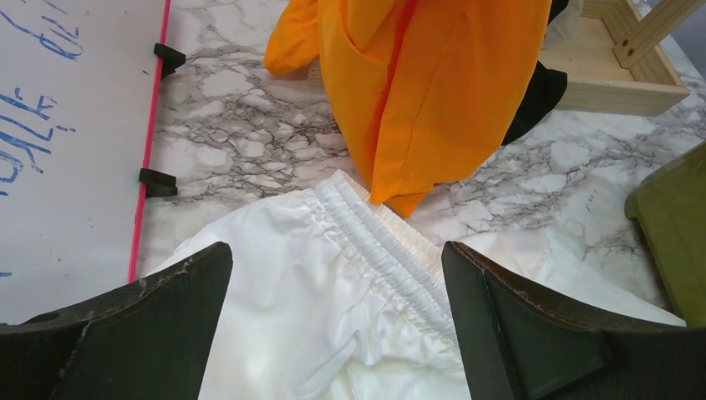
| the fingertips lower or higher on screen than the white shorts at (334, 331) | higher |
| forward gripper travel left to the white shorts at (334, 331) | 18 mm |
